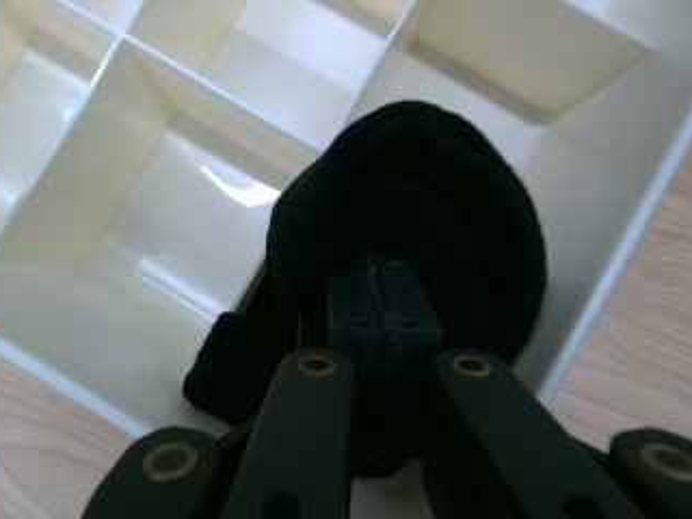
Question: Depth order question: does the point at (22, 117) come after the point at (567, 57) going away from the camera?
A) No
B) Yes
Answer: B) Yes

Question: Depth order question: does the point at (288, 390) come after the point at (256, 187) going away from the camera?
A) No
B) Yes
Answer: A) No

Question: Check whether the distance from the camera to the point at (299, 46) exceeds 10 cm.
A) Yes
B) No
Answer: A) Yes

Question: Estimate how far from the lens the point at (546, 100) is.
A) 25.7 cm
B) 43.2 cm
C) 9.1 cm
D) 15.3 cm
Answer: D) 15.3 cm

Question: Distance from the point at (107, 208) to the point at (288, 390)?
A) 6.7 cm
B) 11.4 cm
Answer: B) 11.4 cm

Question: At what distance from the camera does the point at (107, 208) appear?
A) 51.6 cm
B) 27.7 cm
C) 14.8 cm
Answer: C) 14.8 cm

